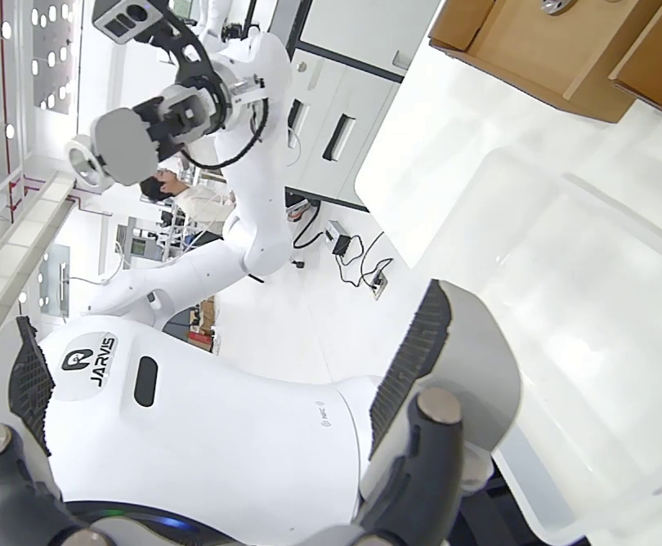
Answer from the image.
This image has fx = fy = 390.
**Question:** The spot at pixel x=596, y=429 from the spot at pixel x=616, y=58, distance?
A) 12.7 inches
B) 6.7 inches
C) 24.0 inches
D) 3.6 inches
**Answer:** A)

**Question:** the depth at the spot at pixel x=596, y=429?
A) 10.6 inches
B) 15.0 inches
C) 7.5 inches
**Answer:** B)

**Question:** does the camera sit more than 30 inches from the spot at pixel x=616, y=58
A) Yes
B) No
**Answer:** B)

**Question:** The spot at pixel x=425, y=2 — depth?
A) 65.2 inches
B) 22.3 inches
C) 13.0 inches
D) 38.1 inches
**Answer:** D)

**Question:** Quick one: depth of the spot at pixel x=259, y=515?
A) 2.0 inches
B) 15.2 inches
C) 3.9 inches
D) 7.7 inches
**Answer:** B)

